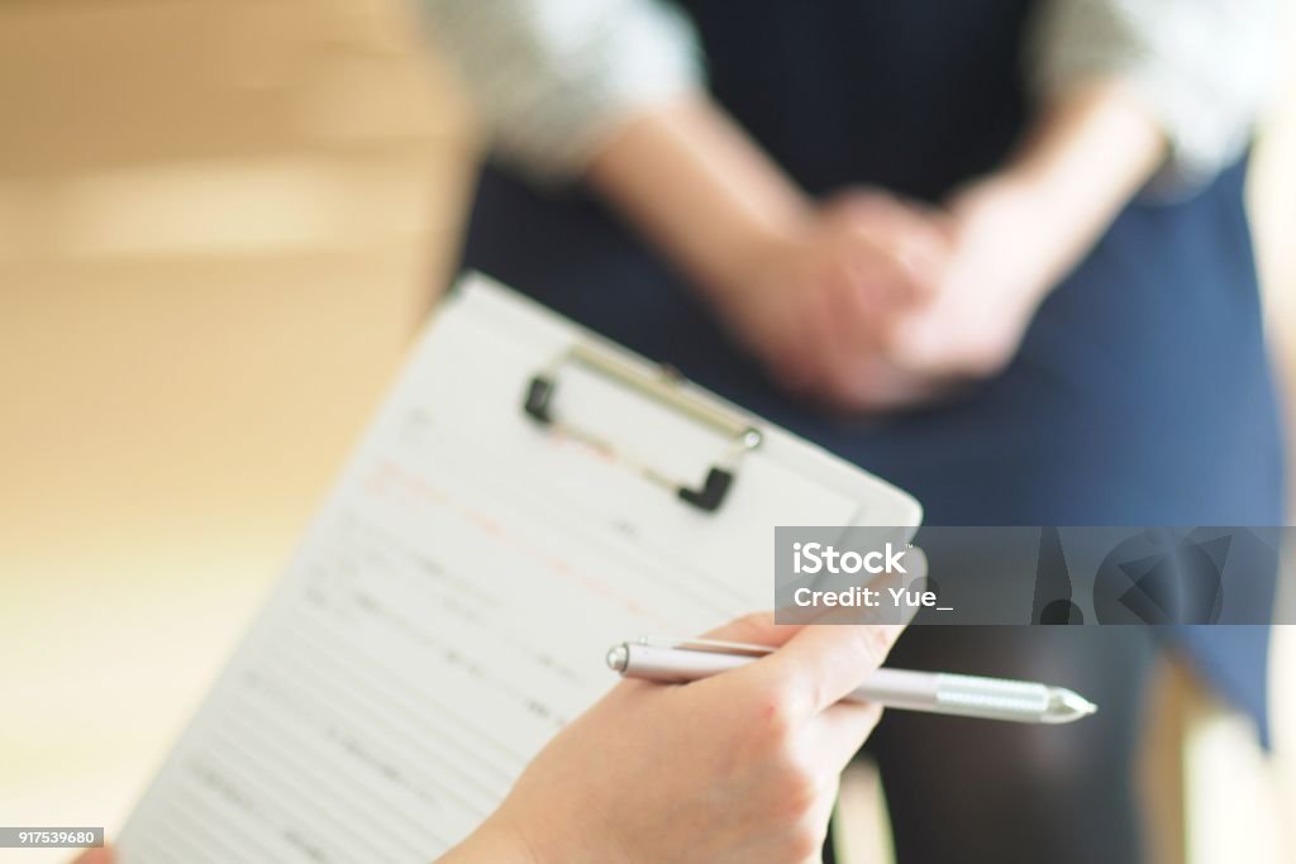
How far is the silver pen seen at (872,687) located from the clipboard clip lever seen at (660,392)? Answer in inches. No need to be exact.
about 5 in
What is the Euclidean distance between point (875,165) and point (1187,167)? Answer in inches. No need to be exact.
about 6 in
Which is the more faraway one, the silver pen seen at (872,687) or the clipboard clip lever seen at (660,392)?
the clipboard clip lever
